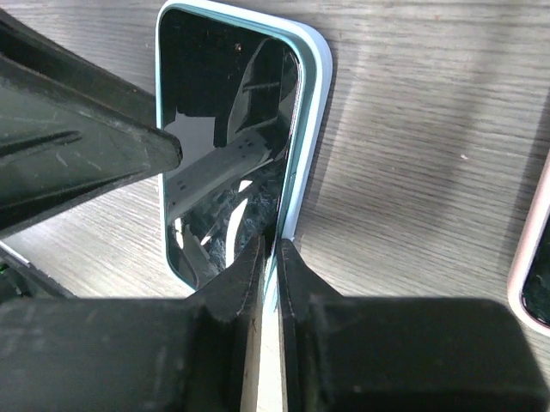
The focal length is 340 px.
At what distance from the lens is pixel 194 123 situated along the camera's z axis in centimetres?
14.6

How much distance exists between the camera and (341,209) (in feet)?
0.44

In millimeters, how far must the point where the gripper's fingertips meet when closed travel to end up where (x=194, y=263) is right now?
55

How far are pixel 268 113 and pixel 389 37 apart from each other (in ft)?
0.16

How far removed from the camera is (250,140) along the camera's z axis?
0.440 feet

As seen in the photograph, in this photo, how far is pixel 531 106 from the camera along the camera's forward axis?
8.9 centimetres

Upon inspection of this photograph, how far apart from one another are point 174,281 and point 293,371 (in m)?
0.18

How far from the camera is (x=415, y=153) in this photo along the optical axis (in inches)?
4.32

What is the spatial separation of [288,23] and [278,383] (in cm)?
19.9

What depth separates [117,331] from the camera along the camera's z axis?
3.2cm

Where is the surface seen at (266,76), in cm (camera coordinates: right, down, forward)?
(-0.3, -4.6, 12.0)

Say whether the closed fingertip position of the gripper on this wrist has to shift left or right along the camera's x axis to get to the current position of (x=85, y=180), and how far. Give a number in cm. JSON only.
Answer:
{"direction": "left", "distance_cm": 6.5}

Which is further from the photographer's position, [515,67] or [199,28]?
[199,28]

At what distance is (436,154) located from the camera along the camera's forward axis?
0.349 feet

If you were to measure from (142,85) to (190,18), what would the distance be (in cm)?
5.2

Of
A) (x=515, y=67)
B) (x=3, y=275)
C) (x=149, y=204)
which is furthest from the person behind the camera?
(x=3, y=275)

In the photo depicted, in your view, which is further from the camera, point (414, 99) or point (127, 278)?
point (127, 278)

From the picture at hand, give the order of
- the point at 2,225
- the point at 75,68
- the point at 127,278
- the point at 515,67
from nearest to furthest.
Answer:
the point at 515,67 < the point at 2,225 < the point at 75,68 < the point at 127,278

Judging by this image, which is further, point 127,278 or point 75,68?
point 127,278

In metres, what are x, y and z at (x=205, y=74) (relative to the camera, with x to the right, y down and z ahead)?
(-0.028, -0.052, 0.133)

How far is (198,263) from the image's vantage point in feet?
0.59

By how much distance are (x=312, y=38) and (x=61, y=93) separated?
8.0 centimetres

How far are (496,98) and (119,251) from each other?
24.7 cm

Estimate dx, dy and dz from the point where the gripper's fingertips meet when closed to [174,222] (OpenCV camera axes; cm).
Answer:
(-5.2, -0.9, 3.0)

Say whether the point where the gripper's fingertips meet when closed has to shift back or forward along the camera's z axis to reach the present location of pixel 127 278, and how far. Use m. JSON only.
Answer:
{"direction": "forward", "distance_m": 0.114}

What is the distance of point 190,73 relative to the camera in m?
0.14

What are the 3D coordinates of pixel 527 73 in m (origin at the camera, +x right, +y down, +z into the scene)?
(0.065, -0.035, 0.087)
